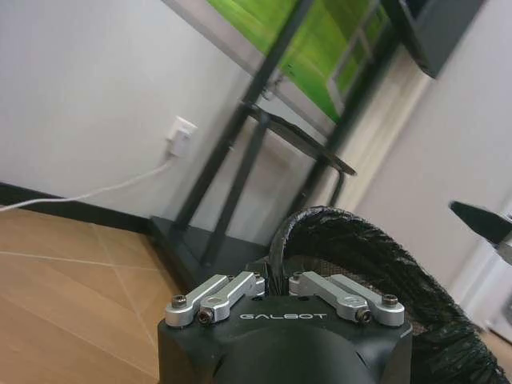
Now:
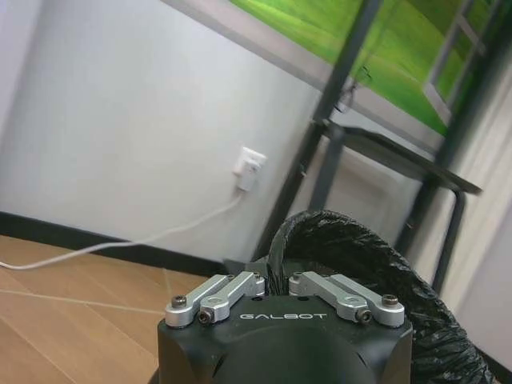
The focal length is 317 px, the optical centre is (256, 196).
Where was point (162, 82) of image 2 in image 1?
[106, 44]
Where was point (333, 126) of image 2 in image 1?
[260, 112]
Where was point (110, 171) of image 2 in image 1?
[43, 127]
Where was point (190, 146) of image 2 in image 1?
[128, 111]
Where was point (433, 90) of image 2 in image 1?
[333, 86]
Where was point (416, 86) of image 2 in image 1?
[322, 81]
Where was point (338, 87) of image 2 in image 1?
[266, 75]
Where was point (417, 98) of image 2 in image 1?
[321, 91]
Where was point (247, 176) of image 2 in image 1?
[179, 143]
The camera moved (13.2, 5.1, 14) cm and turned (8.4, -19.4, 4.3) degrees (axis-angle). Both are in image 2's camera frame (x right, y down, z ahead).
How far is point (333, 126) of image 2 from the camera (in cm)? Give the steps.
Match in image 1: (260, 112)
Lens distortion: small
Corrected for the turn = (260, 112) rotated by (-8.4, 19.4, -4.3) degrees = (366, 153)
Disparity in x = 366 − 333 = 33 px
Pixels from centre = 366 − 256 = 110 px
Depth = (focal length × move right − pixels from centre × move ahead) ÷ disparity = (317 × 13.2 − 110 × 14) ÷ 33 = (4184.4 − 1540) ÷ 33 = 2644.4 ÷ 33 = 80.1 cm
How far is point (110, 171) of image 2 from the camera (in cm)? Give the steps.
Match in image 1: (43, 127)
Lens distortion: small
Corrected for the turn = (43, 127) rotated by (-8.4, 19.4, -4.3) degrees = (174, 191)
Disparity in x = 174 − 110 = 64 px
Pixels from centre = 174 − 256 = -82 px
Depth = (focal length × move right − pixels from centre × move ahead) ÷ disparity = (317 × 13.2 − (-82) × 14) ÷ 64 = (4184.4 − (-1148)) ÷ 64 = 5332.4 ÷ 64 = 83.3 cm
